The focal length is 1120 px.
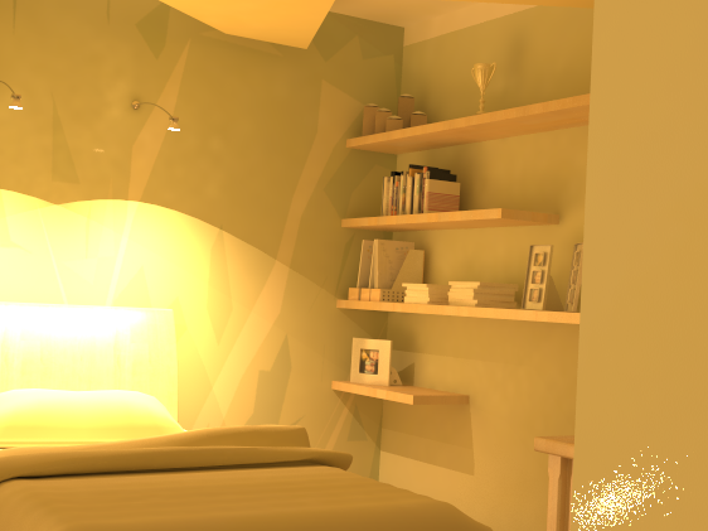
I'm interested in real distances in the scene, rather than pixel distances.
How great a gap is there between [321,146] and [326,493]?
2625 millimetres

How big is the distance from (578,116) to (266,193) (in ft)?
5.65

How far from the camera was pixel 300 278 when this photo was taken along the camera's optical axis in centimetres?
548

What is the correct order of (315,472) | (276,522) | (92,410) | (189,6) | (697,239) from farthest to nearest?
(189,6), (92,410), (315,472), (276,522), (697,239)

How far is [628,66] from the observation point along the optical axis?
1.38 m

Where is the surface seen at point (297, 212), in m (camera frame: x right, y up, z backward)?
(-0.27, 0.26, -5.47)

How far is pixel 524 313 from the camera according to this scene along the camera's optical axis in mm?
4262

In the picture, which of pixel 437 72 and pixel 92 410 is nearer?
pixel 92 410

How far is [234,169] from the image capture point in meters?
5.31

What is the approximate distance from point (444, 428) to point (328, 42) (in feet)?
6.47

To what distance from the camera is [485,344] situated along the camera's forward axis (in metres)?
4.98

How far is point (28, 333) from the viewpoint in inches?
187

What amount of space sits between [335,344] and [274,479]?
2155mm

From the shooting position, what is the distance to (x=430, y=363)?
5358mm

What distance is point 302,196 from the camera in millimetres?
5488

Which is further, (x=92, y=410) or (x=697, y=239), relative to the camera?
(x=92, y=410)

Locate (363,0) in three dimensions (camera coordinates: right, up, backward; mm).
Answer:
(45, 1261, -5305)

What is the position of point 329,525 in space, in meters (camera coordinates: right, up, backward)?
(-0.06, -0.67, -2.91)

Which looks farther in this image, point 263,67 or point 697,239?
point 263,67

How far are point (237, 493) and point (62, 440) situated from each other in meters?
1.25

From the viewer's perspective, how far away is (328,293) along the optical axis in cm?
556

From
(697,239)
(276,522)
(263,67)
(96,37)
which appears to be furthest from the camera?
(263,67)
